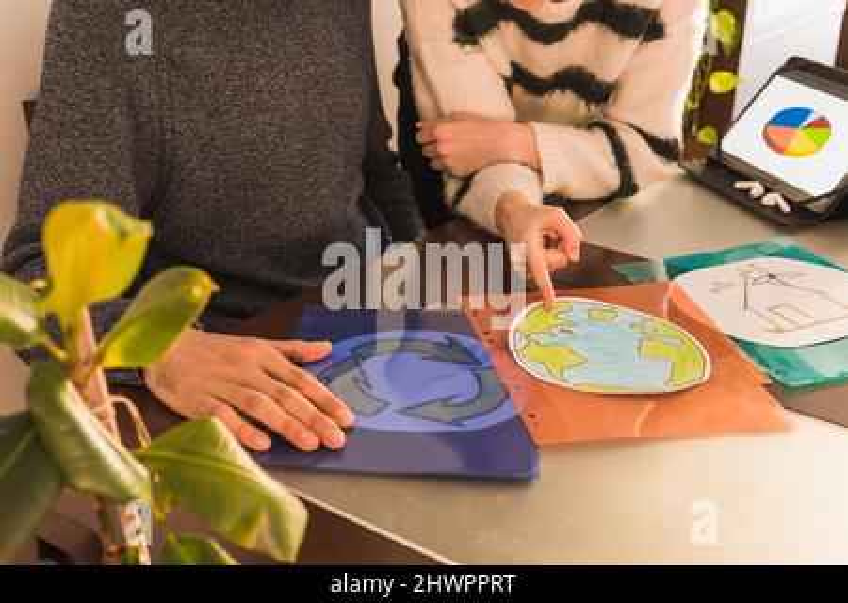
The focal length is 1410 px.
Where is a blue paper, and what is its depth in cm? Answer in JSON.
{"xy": [415, 400], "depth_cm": 121.7}
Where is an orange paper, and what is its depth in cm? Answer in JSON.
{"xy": [643, 411], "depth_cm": 121.2}
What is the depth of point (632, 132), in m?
1.661
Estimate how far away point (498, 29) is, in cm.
166.7
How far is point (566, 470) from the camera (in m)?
1.147
